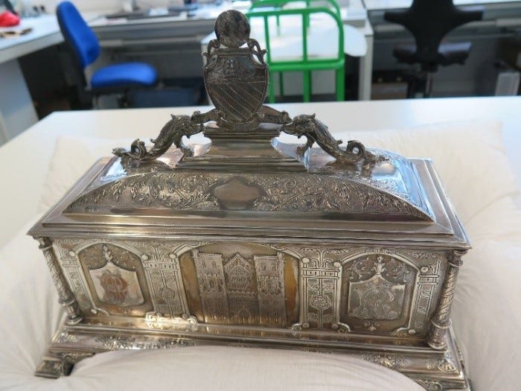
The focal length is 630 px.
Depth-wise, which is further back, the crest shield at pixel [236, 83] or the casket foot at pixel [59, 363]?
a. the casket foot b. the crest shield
a.
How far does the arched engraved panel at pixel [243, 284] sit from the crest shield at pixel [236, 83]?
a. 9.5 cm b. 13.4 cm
b.
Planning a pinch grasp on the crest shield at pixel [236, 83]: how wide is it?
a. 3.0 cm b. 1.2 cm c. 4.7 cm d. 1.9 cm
c.
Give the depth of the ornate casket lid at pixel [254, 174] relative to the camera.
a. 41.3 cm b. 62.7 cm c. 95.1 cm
a.
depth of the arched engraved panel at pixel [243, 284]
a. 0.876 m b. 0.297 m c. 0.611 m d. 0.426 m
d.
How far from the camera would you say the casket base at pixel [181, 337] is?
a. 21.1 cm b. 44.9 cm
b.
